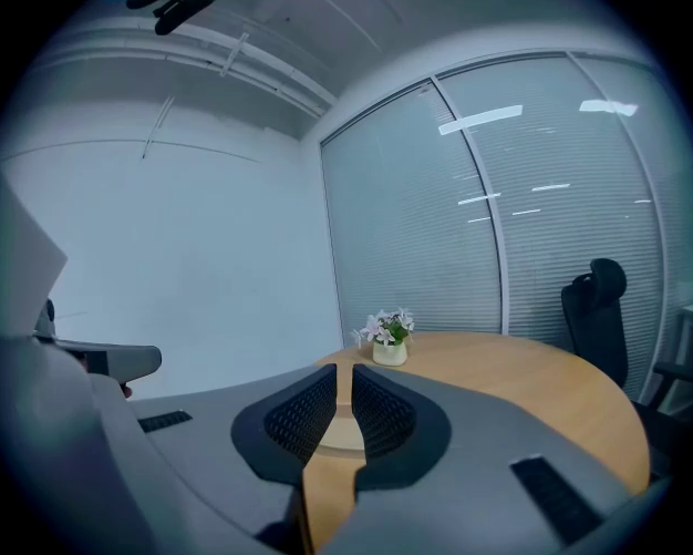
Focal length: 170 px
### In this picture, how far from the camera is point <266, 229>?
1.118 meters

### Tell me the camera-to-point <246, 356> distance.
0.916 meters

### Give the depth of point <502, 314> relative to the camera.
0.629 meters

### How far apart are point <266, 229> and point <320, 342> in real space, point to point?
0.972 meters

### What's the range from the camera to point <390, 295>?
1.023 meters

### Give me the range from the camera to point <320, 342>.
1.311 meters

